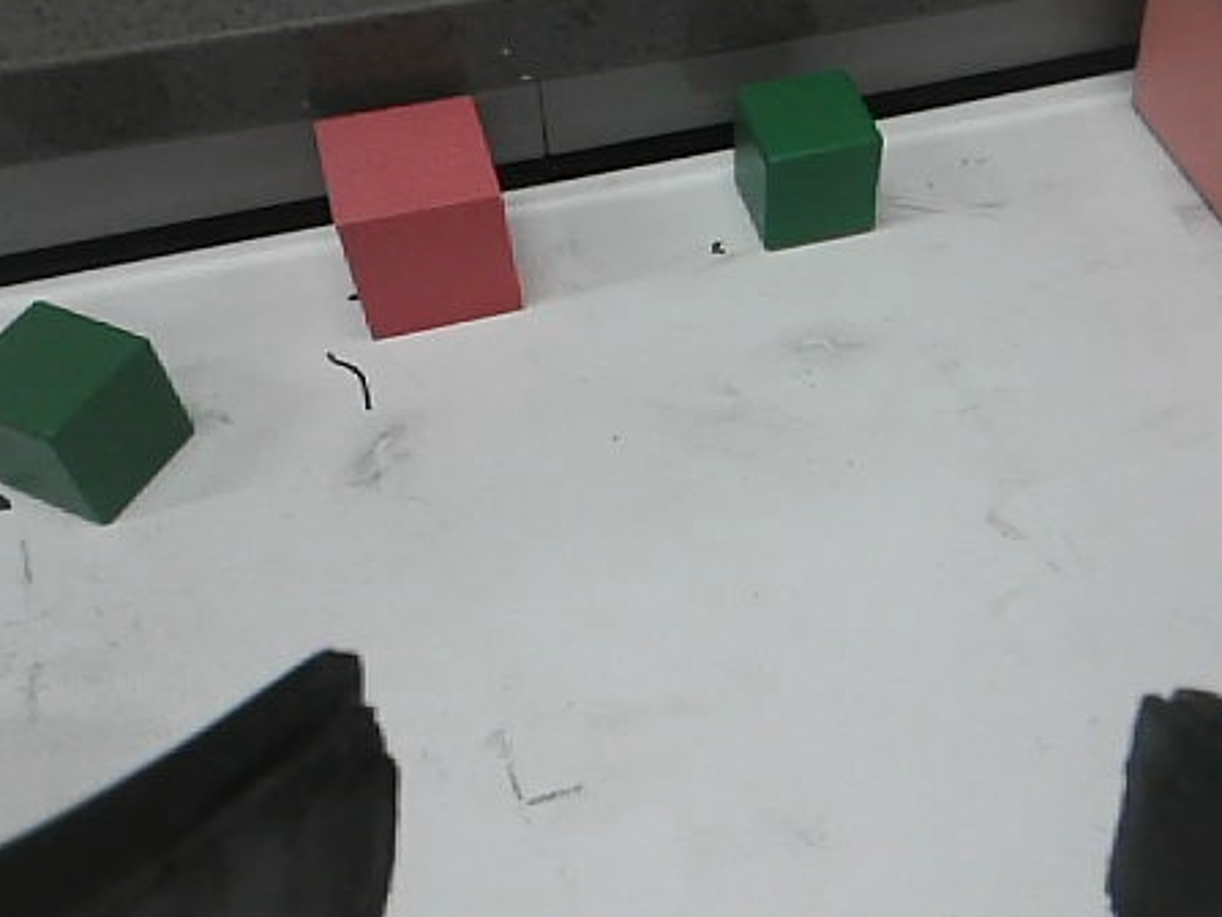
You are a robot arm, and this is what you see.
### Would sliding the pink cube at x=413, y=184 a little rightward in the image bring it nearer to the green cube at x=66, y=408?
No.

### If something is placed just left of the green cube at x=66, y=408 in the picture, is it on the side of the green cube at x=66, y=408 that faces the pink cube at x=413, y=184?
No.

